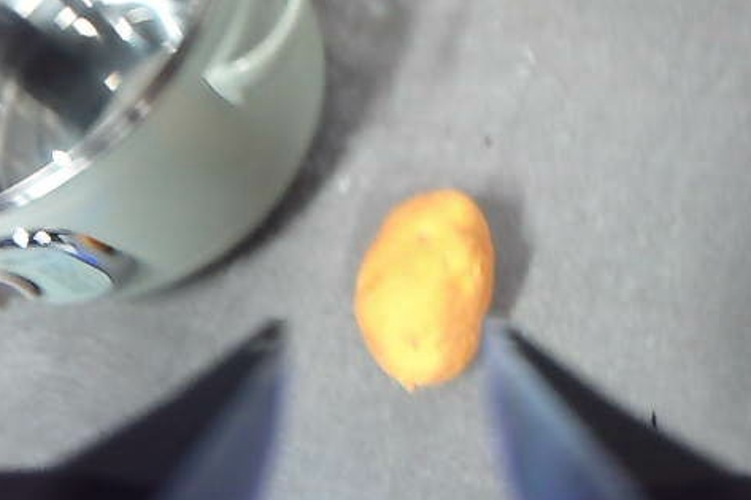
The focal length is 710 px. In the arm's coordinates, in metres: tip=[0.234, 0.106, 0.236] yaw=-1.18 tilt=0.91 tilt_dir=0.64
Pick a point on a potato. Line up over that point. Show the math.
Potato: pixel (424, 284)
Spot straight below the gripper: (532, 488)
Gap right in the picture ≈ -0.033 m
Gap up in the picture ≈ 0.078 m
Picture right, in the arm's axes = (cos(yaw), sin(yaw)) = (cos(-1.18), sin(-1.18)) = (0.381, -0.925)
Picture up, in the arm's axes = (-sin(yaw), cos(yaw)) = (0.925, 0.381)
Move = gap right · picture right + gap up · picture up = -0.033 · (0.381, -0.925) + 0.078 · (0.925, 0.381) = (0.060, 0.060) m
Goal = tip + move = (0.234, 0.106) + (0.060, 0.060) = (0.294, 0.166) m
Distance to move = √(0.060² + 0.060²) = 0.085 m
Lined up before the move (within 0.02 m)? 0.085 ≥ 0.02, so no
